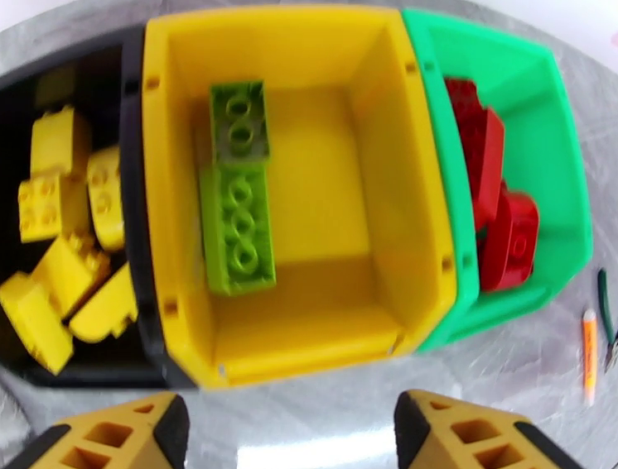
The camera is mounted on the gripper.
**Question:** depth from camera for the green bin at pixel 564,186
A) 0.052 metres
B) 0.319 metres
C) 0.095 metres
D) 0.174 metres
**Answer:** D)

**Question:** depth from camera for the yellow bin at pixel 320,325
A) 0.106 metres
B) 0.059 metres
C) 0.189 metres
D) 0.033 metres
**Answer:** C)

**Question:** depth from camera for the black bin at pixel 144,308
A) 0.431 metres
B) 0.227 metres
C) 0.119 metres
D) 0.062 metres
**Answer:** C)

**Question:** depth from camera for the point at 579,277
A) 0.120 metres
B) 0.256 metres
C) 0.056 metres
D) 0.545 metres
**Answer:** B)

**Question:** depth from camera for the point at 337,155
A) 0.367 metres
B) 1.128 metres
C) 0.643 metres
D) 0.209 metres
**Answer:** D)

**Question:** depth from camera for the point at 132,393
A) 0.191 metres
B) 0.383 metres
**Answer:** A)

